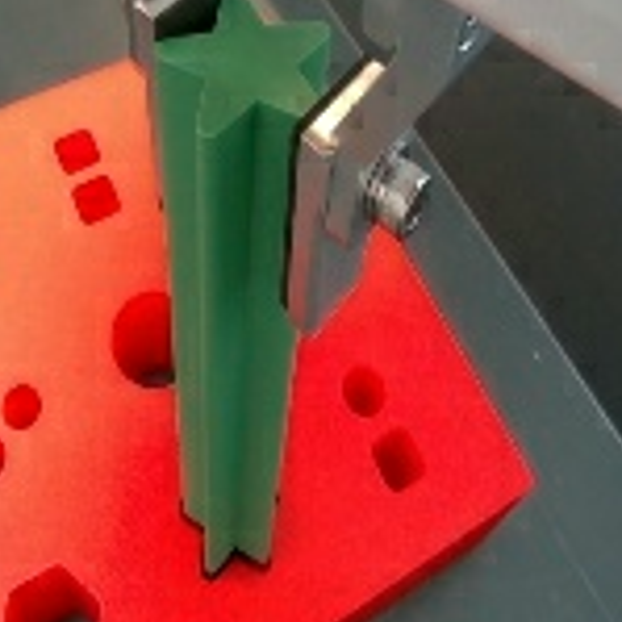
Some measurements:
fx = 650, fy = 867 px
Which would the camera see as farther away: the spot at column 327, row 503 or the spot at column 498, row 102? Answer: The spot at column 498, row 102
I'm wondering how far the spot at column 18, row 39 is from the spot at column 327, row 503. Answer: 299 mm
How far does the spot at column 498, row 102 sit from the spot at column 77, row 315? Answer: 239 mm
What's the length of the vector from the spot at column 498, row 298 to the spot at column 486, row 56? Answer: 98 mm
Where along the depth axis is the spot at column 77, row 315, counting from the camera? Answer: 263 mm
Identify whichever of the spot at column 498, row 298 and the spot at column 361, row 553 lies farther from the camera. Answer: The spot at column 498, row 298
